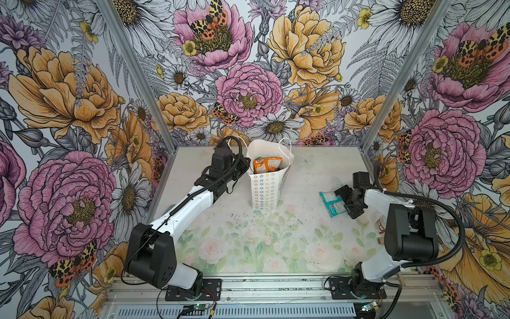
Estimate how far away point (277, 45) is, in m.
0.850
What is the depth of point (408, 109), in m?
0.914
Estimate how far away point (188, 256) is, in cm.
83.8
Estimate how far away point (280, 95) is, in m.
1.022
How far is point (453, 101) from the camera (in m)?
0.706
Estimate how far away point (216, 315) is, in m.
0.710
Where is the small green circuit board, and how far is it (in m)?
(202, 306), 0.719 m
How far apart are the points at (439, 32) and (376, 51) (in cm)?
20.7
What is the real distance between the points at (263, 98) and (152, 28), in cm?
53.9
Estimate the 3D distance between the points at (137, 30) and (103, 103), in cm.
32.9
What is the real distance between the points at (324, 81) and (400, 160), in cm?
52.8
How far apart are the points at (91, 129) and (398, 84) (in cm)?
126.8
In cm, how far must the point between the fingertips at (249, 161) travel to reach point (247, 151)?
4.4
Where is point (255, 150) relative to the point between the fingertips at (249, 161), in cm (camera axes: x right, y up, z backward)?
2.3, 5.1, -10.1
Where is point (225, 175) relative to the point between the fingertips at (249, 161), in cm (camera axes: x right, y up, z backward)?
-5.9, -4.7, 24.2
